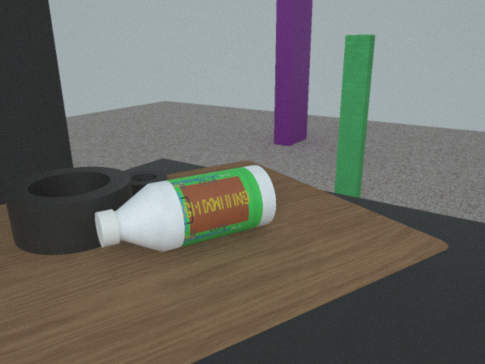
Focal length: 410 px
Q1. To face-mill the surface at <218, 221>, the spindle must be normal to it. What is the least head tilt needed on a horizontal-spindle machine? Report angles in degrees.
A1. 5

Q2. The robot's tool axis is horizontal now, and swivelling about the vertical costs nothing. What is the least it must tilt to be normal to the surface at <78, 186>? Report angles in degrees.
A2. 0

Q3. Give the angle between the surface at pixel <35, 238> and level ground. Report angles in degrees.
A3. 90

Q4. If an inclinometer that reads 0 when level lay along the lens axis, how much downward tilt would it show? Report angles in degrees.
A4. 19

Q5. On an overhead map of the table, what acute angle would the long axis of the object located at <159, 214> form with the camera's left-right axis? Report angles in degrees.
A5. 30

